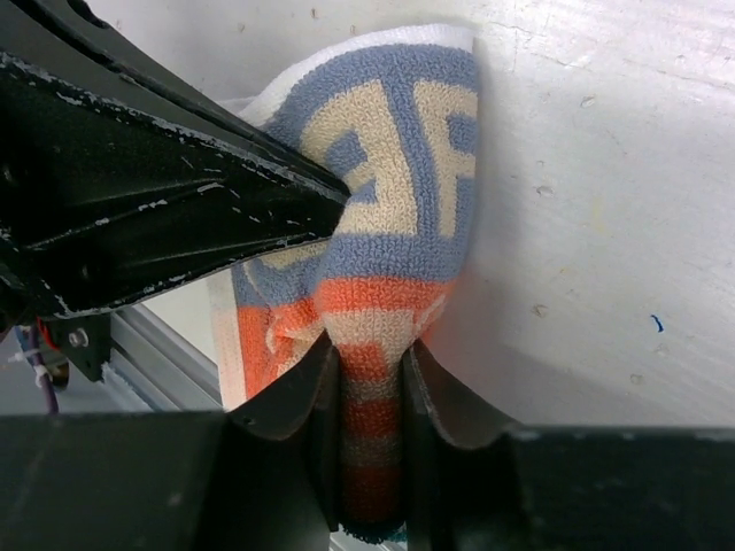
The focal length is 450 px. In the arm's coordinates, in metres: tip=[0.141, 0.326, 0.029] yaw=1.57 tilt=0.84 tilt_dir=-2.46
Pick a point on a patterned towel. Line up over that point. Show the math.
Patterned towel: pixel (379, 108)
Spot straight below the gripper: (405, 319)
Gap right in the picture ≈ 0.013 m (as if seen from straight overhead; perspective puts the point's pixel left of the landing spot)
Gap up in the picture ≈ 0.069 m
Picture right, in the arm's axes = (cos(yaw), sin(yaw)) = (cos(1.57), sin(1.57)) = (0.001, 1.000)
Picture up, in the arm's axes = (-sin(yaw), cos(yaw)) = (-1.000, 0.001)
Move = gap right × picture right + gap up × picture up = 0.013 × (0.001, 1.000) + 0.069 × (-1.000, 0.001) = (-0.069, 0.013) m
Target = tip + move = (0.141, 0.326) + (-0.069, 0.013) = (0.072, 0.339) m
Length of the move = √((-0.069)² + 0.013²) = 0.070 m
Lined up to begin with (within 0.02 m)? 0.070 ≥ 0.02, so no
